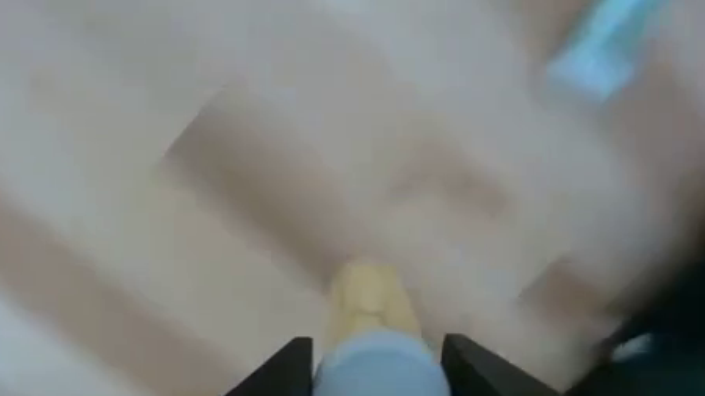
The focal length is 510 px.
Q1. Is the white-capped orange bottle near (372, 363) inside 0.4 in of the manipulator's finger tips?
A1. No

